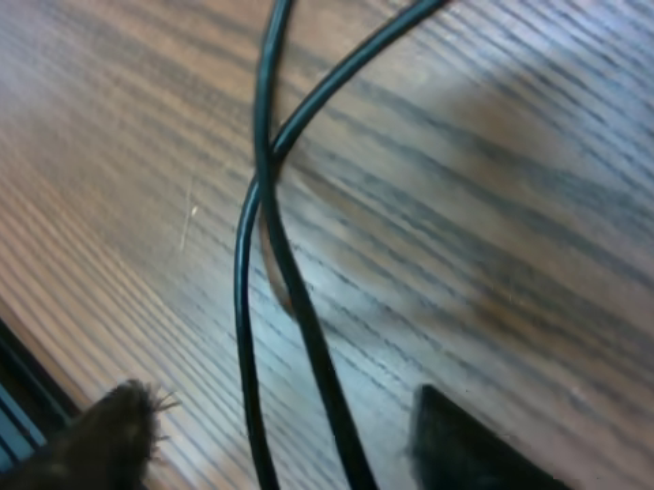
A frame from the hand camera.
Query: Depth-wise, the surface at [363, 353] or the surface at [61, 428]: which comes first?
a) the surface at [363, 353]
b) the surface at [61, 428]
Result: a
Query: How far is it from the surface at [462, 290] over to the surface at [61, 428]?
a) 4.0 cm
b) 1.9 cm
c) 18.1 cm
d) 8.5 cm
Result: c
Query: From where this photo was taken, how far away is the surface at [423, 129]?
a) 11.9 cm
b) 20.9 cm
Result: a
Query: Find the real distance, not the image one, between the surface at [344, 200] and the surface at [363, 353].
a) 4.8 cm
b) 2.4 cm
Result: a
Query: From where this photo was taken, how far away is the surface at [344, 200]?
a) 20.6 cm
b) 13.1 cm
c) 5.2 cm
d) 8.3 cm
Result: b
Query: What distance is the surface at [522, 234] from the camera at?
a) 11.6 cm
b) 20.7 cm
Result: a
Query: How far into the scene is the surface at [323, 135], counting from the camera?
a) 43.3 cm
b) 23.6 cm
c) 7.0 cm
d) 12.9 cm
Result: d
